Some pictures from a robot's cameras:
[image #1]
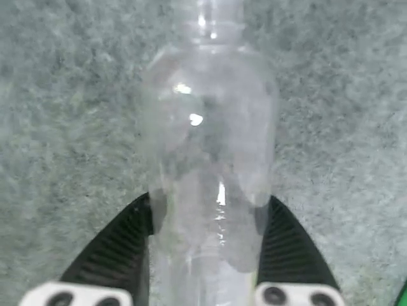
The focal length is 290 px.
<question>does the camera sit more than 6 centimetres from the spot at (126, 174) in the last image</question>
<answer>Yep.</answer>
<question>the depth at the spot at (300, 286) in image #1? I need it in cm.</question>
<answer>Approx. 7.9 centimetres.</answer>
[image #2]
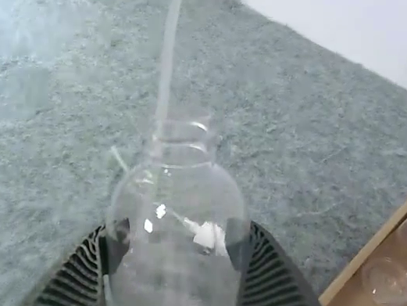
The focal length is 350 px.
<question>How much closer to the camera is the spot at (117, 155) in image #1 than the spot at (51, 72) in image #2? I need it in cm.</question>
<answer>21.5 centimetres.</answer>
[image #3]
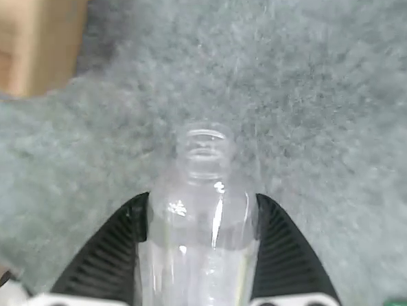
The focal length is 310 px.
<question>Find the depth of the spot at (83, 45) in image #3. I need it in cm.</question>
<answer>Approx. 17.2 centimetres.</answer>
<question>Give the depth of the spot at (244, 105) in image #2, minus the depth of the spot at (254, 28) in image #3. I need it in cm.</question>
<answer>18.7 centimetres.</answer>
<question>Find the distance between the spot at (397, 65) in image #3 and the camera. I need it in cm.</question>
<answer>Approx. 17.8 centimetres.</answer>
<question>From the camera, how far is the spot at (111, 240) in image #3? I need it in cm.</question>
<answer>Approx. 10.2 centimetres.</answer>
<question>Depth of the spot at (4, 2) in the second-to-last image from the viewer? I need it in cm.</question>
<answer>Approx. 43.1 centimetres.</answer>
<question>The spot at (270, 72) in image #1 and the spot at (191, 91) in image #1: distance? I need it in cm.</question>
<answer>Approx. 4.2 centimetres.</answer>
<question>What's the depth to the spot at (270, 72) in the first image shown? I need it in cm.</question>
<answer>Approx. 14.1 centimetres.</answer>
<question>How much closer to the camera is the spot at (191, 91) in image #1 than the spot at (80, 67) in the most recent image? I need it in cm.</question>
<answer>4.9 centimetres.</answer>
